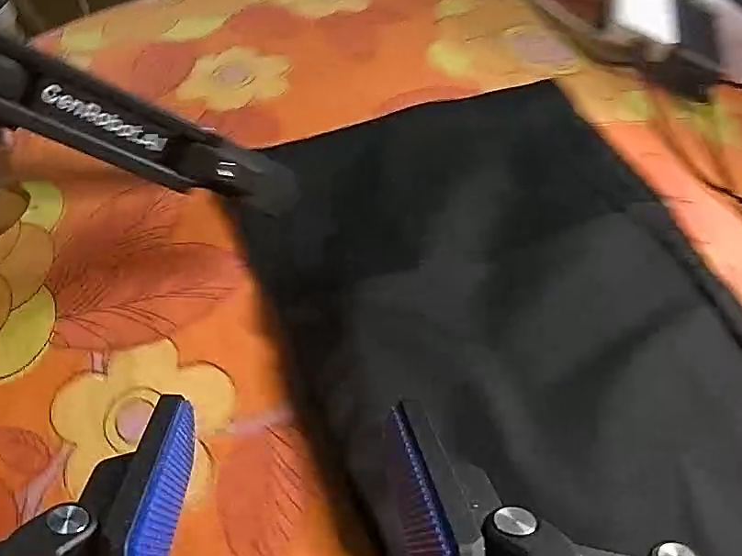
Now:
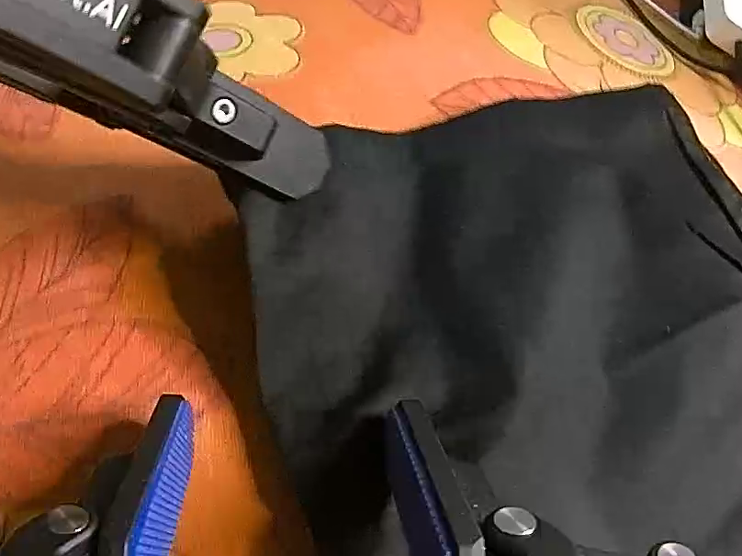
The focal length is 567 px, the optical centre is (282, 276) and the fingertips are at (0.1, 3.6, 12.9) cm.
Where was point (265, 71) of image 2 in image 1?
[265, 95]
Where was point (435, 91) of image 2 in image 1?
[381, 101]
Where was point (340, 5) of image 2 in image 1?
[318, 45]
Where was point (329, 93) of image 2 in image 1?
[309, 109]
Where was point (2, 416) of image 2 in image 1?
[106, 300]
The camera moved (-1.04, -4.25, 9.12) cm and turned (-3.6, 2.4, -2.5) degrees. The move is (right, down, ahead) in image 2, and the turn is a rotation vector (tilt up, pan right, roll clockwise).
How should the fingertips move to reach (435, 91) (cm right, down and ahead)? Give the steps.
In image 1: (381, 101)
Lens distortion: large, but it has little effect on this depth
Without the rotation = (381, 101) rotated by (3.6, -2.4, 2.5) degrees = (367, 67)
Parallax in x = 367 - 435 = -68 px
Pixels from centre = 367 - 282 = 85 px
Depth = (focal length * move right - pixels from centre * move ahead) / parallax = (567 * (-1.04) - 85 * 9.12) / (-68) = (-589.68 - 775.2) / (-68) = -1364.88 / (-68) = 20.1 cm
Right of the camera ~ 5.8 cm
Down from the camera ~ -7.0 cm
Offset = (right, down, depth) - fingertips = (5.8, -7.0, 20.1) - (0.1, 3.6, 12.9) = (5.7, -10.6, 7.2) cm
Between the fingers? no
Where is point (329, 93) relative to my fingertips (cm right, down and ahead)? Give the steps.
In image 1: (309, 109)
Lens distortion: small
Without the rotation = (309, 109) rotated by (3.6, -2.4, 2.5) degrees = (294, 71)
Parallax in x = 294 - 329 = -35 px
Pixels from centre = 294 - 282 = 12 px
Depth = (focal length * move right - pixels from centre * move ahead) / parallax = (567 * (-1.04) - 12 * 9.12) / (-35) = (-589.68 - 109.44) / (-35) = -699.12 / (-35) = 20.0 cm
Right of the camera ~ 1.7 cm
Down from the camera ~ -6.7 cm
Offset = (right, down, depth) - fingertips = (1.7, -6.7, 20.0) - (0.1, 3.6, 12.9) = (1.6, -10.3, 7.1) cm
Between the fingers? no
